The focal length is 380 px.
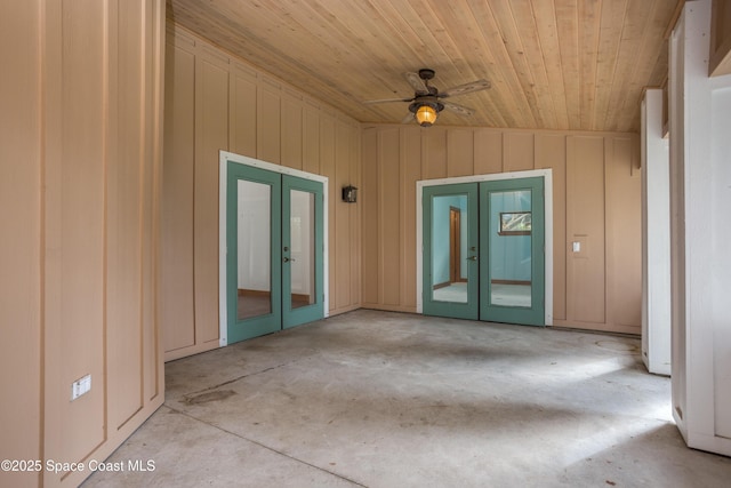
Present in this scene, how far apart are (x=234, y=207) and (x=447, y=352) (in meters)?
3.26

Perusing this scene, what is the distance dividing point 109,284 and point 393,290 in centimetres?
551

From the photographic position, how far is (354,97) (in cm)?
604

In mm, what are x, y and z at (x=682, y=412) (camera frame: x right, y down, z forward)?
(2128, 1127, 2584)

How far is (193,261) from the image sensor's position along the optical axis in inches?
178

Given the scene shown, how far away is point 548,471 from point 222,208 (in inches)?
168

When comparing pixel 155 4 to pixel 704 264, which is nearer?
pixel 704 264

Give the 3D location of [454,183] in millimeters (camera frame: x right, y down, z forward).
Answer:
(1567, -1072, 6816)

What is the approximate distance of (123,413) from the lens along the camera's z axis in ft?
8.34

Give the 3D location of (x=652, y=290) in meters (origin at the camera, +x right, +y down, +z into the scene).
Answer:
(2.92, 0.48, 3.91)

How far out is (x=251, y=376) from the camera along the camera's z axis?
12.5 feet

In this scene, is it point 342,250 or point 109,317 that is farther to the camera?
point 342,250

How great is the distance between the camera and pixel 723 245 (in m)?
2.40

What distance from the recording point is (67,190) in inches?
77.9

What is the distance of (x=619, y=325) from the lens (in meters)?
5.70

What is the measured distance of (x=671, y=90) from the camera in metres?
2.74

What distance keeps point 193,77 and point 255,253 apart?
92.7 inches

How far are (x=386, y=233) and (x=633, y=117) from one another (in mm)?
4205

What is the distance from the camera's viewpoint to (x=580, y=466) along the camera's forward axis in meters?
2.28

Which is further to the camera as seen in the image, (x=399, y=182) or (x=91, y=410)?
(x=399, y=182)

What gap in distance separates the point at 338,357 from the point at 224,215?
2.26 metres

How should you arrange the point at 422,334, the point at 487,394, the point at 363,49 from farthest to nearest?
the point at 422,334 → the point at 363,49 → the point at 487,394

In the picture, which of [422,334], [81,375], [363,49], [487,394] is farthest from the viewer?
[422,334]
